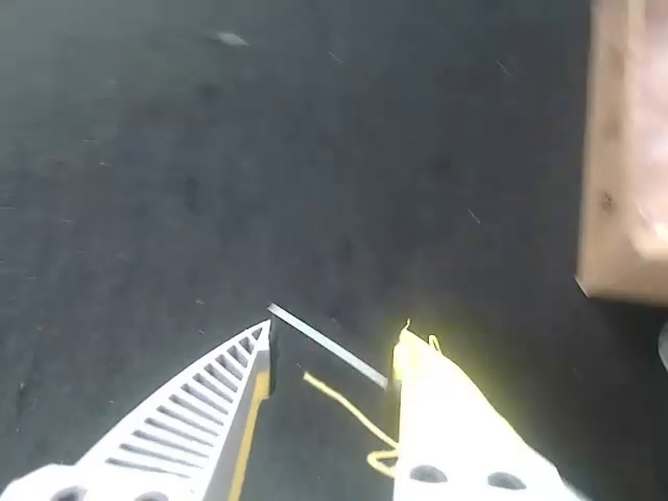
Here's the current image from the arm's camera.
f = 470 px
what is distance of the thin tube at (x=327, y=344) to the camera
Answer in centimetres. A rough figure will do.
21 centimeters

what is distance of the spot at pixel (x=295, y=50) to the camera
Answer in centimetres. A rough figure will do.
26 centimeters

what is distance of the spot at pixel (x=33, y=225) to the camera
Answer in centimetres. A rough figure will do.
26 centimeters

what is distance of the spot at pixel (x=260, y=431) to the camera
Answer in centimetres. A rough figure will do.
20 centimeters

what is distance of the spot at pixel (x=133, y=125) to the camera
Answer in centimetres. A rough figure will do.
27 centimeters

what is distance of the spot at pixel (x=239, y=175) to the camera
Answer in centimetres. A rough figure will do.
24 centimeters

